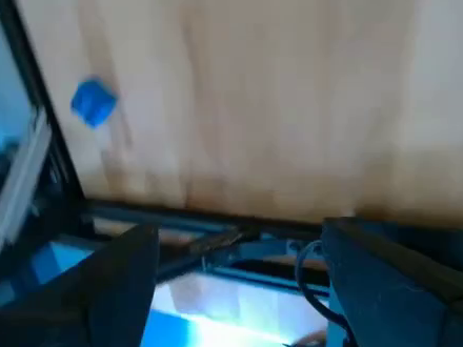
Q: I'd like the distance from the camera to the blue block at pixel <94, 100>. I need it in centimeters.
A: Its depth is about 32.0 centimeters.
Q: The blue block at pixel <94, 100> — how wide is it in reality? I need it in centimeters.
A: Probably around 3.8 centimeters.
